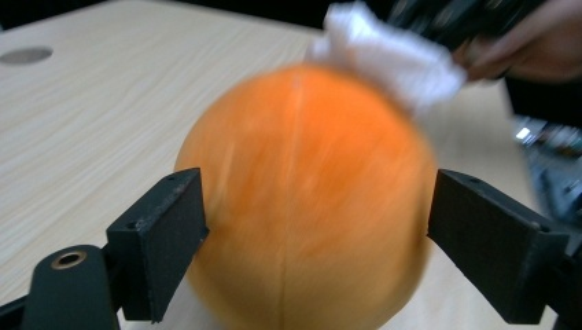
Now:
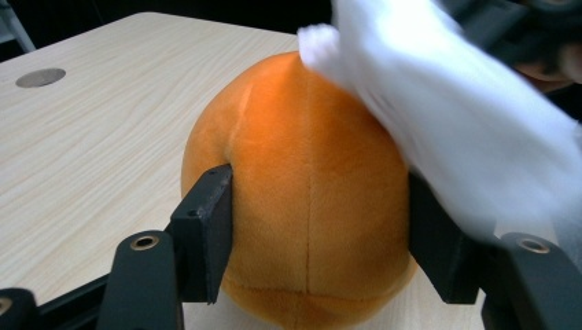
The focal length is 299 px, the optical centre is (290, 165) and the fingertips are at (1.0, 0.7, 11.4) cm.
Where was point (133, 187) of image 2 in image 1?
[133, 165]
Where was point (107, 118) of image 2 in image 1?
[101, 98]
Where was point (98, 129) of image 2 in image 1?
[92, 108]
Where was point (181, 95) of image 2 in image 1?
[177, 77]
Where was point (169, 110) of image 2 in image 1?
[166, 91]
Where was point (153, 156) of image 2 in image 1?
[151, 134]
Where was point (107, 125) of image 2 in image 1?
[102, 104]
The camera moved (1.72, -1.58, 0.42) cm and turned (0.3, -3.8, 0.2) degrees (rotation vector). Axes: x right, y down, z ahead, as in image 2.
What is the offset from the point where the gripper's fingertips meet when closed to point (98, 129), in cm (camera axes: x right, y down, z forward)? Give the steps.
Same point in image 1: (92, 108)
Lens distortion: small
With the camera's turn undone = (92, 108) rotated by (-0.3, 3.8, -0.2) degrees = (119, 112)
Parallax in x = 119 - 98 = 21 px
Pixels from centre = 119 - 290 = -171 px
Depth = (focal length × move right - pixels from centre × move ahead) / parallax = (299 × 1.72 - (-171) × 0.42) / 21 = (514.28 - (-71.82)) / 21 = 586.1 / 21 = 27.9 cm
Right of the camera ≈ -18.2 cm
Down from the camera ≈ -3.3 cm
Offset = (right, down, depth) - fingertips = (-18.2, -3.3, 27.9) - (1.0, 0.7, 11.4) = (-19.2, -4.0, 16.5) cm
Between the fingers? no
